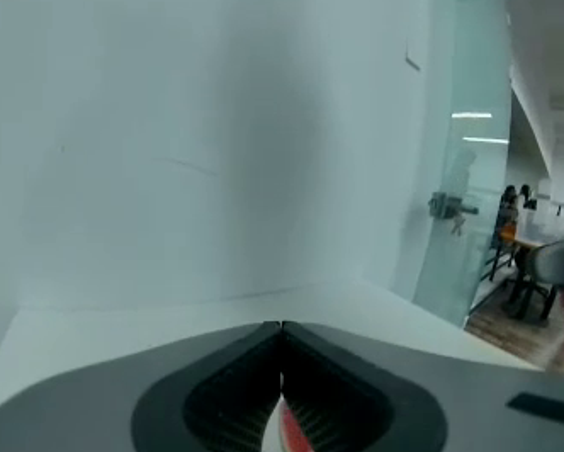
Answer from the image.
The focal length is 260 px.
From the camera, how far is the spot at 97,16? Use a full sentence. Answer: The picture puts the spot at 97,16 at a depth of 10 in.
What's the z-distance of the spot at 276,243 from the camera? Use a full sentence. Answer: The picture puts the spot at 276,243 at a depth of 20 in.
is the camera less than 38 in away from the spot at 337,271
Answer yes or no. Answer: Yes
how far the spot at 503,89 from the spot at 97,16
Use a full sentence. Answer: The vector from the spot at 503,89 to the spot at 97,16 has a length of 59 in.
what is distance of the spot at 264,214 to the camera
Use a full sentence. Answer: The spot at 264,214 sits 19 in from the camera.
